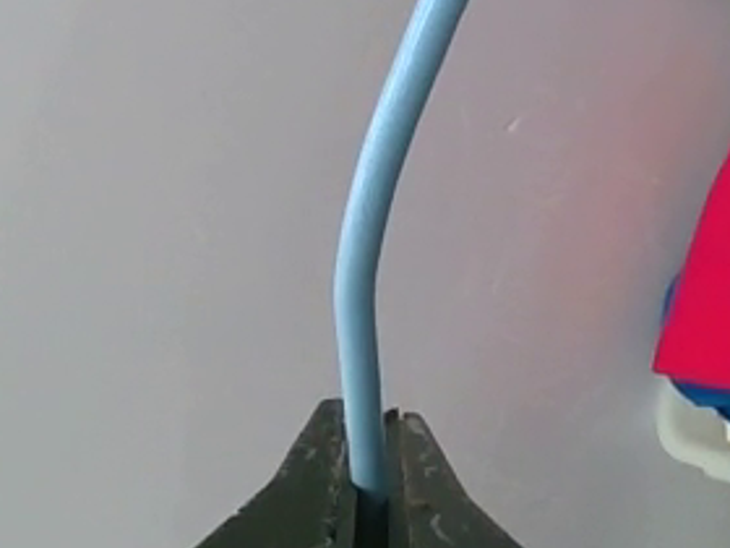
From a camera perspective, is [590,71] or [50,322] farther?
[590,71]

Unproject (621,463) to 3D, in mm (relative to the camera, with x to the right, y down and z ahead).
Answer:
(166, 122, 650)

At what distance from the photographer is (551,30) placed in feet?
2.092

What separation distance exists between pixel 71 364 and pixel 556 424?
0.968 ft

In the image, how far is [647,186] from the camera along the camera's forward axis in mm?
665

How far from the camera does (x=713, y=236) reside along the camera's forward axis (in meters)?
0.626

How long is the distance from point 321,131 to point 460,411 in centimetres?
18.3

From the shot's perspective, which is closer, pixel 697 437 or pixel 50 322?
pixel 50 322

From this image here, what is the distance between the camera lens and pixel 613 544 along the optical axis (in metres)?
0.644

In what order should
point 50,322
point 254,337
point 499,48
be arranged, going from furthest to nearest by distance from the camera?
point 499,48, point 254,337, point 50,322

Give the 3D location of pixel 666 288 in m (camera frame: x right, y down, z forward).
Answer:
(0.200, 0.010, 0.669)

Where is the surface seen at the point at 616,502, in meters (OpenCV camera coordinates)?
(0.162, 0.147, 0.647)

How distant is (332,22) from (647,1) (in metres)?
0.229

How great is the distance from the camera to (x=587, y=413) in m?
0.640

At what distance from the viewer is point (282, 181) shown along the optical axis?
0.564m

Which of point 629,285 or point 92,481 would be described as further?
point 629,285

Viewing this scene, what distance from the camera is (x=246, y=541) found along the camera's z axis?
0.297 ft

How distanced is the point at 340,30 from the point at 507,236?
15.8 cm

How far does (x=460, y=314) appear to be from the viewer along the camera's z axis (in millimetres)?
606

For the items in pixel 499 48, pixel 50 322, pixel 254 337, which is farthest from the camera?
pixel 499 48

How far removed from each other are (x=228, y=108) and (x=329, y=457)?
0.456 metres

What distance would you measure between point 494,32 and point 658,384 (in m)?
0.251

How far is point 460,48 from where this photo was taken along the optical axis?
611mm
